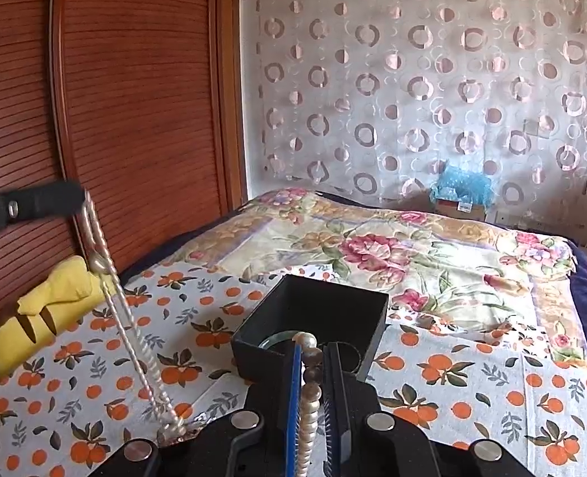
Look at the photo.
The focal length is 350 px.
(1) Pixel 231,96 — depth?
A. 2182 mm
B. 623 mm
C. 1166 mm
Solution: A
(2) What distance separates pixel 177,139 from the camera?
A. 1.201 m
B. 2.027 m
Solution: A
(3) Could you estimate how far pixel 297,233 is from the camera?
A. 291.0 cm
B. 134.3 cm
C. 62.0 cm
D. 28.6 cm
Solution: B
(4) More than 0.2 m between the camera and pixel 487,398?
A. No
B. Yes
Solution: B
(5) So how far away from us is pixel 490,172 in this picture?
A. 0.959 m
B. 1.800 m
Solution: B
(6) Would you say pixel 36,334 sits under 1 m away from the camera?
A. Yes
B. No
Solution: A
